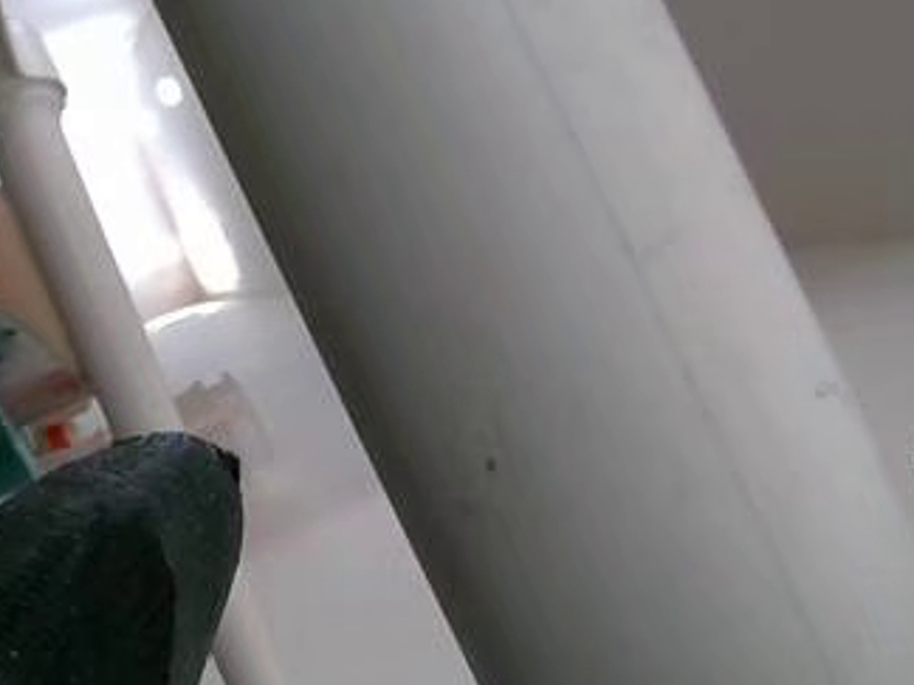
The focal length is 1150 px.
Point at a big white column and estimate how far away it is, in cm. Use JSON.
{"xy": [565, 328], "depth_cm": 7.0}
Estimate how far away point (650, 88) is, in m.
0.074
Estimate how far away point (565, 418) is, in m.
0.071
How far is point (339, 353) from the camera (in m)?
0.077
